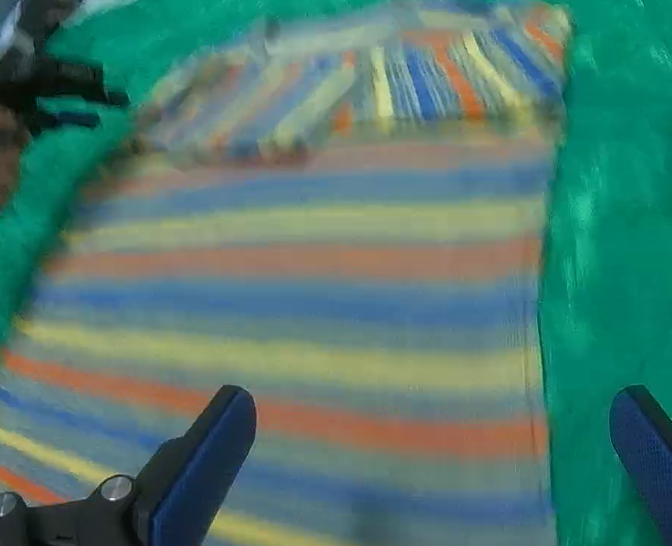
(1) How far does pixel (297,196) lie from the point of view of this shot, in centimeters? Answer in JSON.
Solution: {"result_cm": 27.6}
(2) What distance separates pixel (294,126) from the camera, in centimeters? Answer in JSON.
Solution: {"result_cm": 31.8}
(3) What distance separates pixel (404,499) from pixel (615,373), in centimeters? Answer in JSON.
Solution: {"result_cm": 9.6}
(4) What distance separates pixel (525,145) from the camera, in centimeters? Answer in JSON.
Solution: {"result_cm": 24.2}
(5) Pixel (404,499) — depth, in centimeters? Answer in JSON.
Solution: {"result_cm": 15.7}
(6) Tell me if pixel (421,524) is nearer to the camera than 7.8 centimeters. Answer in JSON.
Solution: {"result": false}
